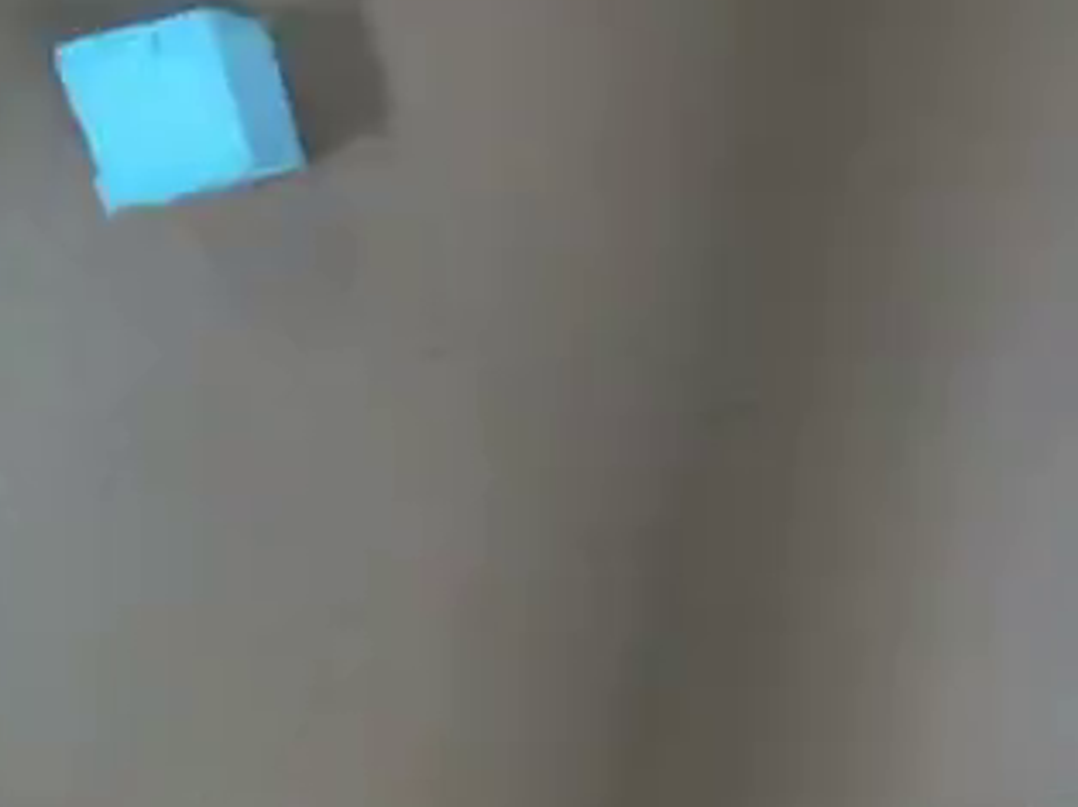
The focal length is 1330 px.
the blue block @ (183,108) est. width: 3.0 inches.
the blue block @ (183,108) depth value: 19.0 inches.
